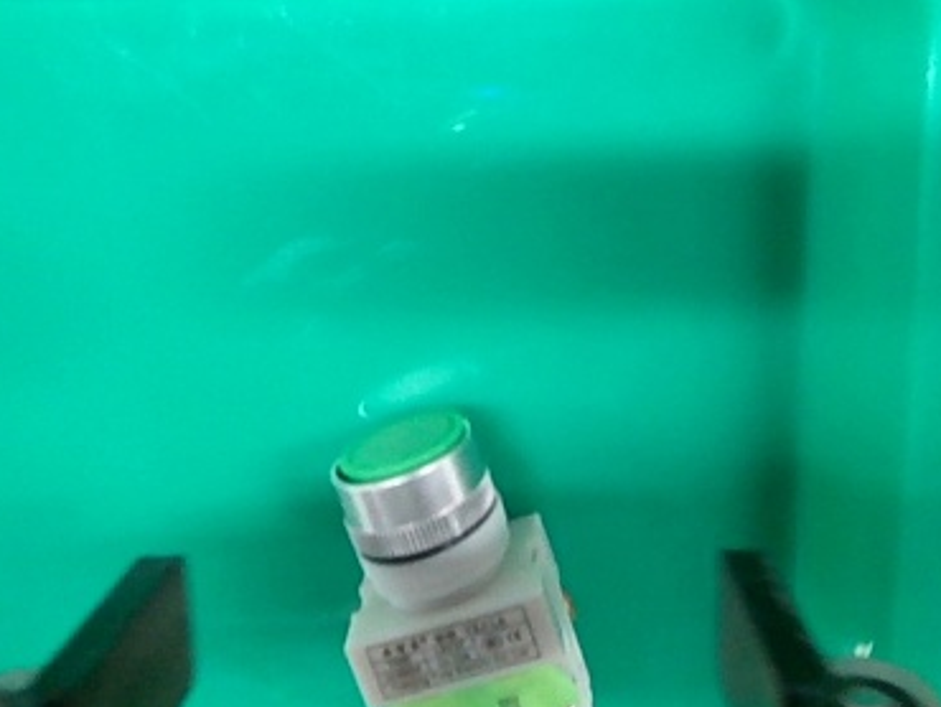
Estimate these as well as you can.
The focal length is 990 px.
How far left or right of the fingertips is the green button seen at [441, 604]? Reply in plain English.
Estimate: 3 mm to the left.

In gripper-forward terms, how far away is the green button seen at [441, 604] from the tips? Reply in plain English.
Still 8 mm.

